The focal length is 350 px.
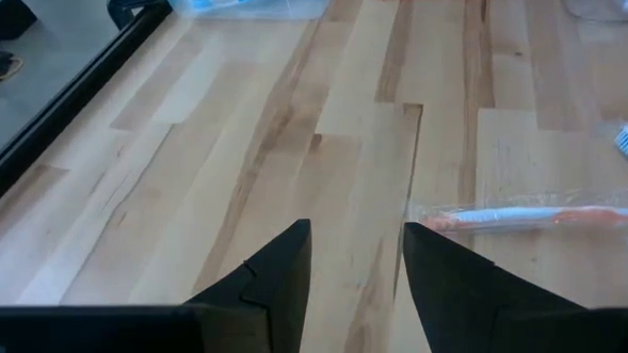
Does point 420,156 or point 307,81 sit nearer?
point 420,156

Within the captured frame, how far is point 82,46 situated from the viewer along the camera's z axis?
7.611ft

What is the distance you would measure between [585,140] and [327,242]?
0.662ft

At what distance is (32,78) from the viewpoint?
2.192 metres

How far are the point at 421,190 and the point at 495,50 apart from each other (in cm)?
17.4

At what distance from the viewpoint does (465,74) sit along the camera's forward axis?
30.6 cm

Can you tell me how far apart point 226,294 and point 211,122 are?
291 mm

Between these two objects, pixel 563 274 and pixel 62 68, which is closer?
pixel 563 274

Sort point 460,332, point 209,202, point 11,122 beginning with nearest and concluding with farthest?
point 460,332 → point 209,202 → point 11,122

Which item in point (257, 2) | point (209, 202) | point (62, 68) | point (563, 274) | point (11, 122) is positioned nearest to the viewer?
point (563, 274)

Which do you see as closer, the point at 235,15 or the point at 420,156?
the point at 420,156

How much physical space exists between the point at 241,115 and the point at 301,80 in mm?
69

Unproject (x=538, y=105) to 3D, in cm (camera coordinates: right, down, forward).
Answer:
(18.1, -5.8, 26.9)

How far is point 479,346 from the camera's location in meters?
0.063

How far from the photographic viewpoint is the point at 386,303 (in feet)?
0.673

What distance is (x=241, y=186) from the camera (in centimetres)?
27.9

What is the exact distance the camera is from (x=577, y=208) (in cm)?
21.1

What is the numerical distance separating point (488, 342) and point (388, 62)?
1.025 ft

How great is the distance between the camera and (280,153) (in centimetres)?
29.2

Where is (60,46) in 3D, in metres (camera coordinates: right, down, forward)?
(-1.719, -0.882, 2.373)

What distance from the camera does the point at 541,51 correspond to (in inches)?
11.98

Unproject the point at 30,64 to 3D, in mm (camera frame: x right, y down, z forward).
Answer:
(-1860, -736, 2307)

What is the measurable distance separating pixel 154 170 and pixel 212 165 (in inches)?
2.18
